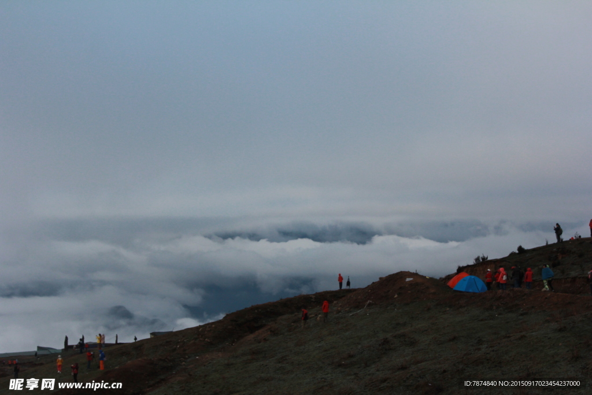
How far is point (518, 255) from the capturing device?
5016 centimetres

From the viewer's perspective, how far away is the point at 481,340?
21859mm

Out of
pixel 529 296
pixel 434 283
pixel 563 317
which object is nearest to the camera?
pixel 563 317

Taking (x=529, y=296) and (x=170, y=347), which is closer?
(x=529, y=296)

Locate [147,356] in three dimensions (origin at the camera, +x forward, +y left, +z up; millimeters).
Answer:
(38469, 12372, -13264)

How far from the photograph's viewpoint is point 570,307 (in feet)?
74.3

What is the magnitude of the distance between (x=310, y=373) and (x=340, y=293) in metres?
26.2

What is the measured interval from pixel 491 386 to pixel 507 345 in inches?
150

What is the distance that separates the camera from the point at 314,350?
2845cm

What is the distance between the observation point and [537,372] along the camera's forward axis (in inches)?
638

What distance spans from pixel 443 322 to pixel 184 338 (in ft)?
79.3

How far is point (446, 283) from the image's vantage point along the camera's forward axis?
140 feet

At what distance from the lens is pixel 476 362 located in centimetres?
1850

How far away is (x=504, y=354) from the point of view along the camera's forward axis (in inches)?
733

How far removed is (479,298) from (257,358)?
1496cm

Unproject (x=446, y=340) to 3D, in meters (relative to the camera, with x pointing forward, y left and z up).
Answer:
(23.31, -7.61, -7.22)

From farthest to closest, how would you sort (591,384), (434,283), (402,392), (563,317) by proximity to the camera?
(434,283), (563,317), (402,392), (591,384)

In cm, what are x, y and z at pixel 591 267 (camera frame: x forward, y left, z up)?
(3788, -2424, -575)

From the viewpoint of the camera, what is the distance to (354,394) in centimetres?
1891

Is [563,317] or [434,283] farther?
[434,283]

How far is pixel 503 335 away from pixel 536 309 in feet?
13.6

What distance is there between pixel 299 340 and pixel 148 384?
33.5ft

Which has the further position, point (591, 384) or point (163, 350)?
point (163, 350)
